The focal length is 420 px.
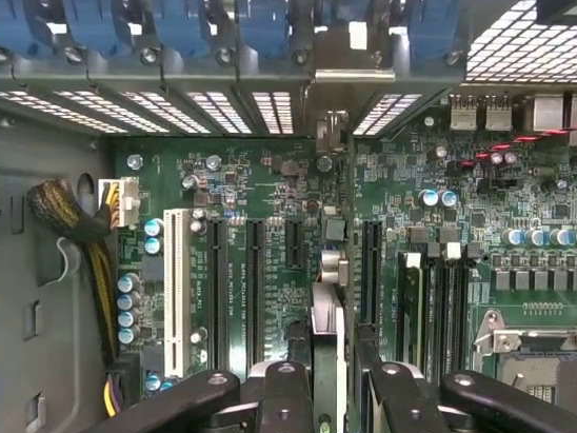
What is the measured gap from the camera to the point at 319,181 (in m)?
0.221

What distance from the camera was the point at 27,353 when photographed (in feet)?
0.545

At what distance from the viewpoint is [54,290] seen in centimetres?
18.3

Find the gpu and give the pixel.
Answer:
(329,331)

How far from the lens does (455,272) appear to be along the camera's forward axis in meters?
0.214

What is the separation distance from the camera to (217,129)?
0.642 feet

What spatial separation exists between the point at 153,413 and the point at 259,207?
0.143 metres

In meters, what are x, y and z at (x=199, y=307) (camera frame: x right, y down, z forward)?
(-0.047, 0.048, 0.224)

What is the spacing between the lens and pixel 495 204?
0.715ft

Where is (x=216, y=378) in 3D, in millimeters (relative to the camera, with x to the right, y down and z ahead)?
(-18, 40, 103)

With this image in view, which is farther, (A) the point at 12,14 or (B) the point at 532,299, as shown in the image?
(B) the point at 532,299

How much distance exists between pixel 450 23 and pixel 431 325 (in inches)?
6.51

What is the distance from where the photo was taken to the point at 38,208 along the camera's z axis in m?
0.155

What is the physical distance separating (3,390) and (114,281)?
0.074 meters

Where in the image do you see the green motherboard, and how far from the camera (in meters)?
[518,210], 0.218 meters

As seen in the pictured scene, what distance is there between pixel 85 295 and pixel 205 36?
155mm

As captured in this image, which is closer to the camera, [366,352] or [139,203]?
[366,352]

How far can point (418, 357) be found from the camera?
21.8cm

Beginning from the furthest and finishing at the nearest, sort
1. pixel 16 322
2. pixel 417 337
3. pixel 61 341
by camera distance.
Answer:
pixel 417 337 → pixel 61 341 → pixel 16 322
